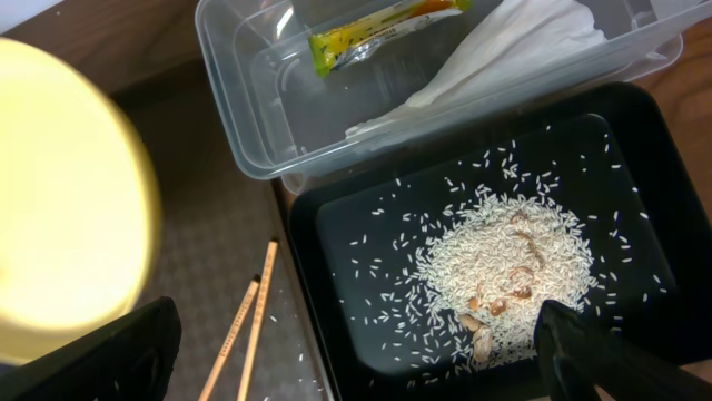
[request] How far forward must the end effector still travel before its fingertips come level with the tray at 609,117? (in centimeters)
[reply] Estimated 20.7 cm.
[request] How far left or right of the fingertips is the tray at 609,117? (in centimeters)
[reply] My estimate is 19.6 cm to the right.
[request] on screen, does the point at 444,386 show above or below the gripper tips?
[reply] The point at 444,386 appears below the gripper tips in the shot.
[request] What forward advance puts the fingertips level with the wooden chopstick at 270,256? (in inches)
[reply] Looks like 7.8 in.
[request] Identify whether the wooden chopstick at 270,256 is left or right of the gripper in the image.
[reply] I'm going with left.
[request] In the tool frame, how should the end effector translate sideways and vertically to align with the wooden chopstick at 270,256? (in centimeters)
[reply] It's 7.4 cm to the left and 10.8 cm down in the gripper's frame.
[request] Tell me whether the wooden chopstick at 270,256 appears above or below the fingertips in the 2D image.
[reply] In the 2D image, the wooden chopstick at 270,256 is above the fingertips.
